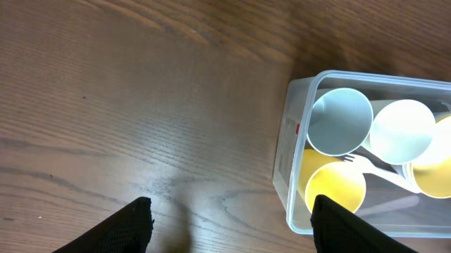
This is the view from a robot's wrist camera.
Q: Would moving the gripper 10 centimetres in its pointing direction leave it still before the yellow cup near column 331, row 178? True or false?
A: true
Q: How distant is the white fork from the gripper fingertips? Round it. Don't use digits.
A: thirty-five centimetres
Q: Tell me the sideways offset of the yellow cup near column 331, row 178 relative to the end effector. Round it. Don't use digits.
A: right by thirteen centimetres
